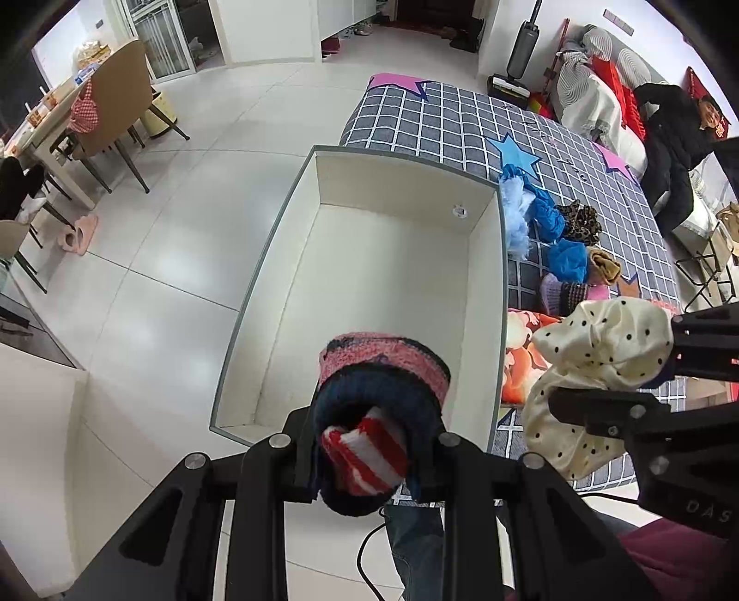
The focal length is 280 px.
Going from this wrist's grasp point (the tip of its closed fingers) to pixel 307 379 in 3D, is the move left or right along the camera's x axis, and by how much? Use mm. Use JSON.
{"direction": "left", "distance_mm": 55}

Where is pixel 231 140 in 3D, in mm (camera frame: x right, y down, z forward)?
(-698, -928, 1179)

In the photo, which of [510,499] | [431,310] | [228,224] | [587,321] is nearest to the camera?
[510,499]

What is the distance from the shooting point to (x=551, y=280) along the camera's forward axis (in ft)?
0.927

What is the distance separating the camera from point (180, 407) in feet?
2.640

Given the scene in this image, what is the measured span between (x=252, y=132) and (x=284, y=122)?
0.586 feet

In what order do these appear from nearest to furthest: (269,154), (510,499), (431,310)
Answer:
(510,499) → (431,310) → (269,154)

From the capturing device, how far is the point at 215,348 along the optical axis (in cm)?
87.3

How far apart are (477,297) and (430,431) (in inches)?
9.29

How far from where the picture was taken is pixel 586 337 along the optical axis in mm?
87

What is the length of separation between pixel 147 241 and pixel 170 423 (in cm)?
79.7

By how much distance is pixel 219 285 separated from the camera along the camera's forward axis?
935 millimetres

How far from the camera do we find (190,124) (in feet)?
4.146

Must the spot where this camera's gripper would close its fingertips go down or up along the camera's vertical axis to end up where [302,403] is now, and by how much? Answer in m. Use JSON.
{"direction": "down", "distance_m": 0.054}

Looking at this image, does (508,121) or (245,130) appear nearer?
(508,121)

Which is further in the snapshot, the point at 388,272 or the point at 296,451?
the point at 388,272

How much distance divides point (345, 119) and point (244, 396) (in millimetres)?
1490

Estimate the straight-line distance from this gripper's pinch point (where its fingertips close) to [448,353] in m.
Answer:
0.184

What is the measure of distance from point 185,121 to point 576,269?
215.8cm

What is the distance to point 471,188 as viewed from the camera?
269mm

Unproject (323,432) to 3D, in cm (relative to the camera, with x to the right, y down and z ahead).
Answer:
(-1.0, 3.1, 7.0)

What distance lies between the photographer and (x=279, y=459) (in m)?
0.071

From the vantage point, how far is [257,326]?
23.1cm

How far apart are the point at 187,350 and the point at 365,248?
2.767ft

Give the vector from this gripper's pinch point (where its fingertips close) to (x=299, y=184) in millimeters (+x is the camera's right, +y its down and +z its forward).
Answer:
(-60, -160, 115)

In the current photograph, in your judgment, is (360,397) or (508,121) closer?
(360,397)

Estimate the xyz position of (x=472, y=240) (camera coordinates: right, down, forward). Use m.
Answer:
(0.135, -0.092, 0.323)
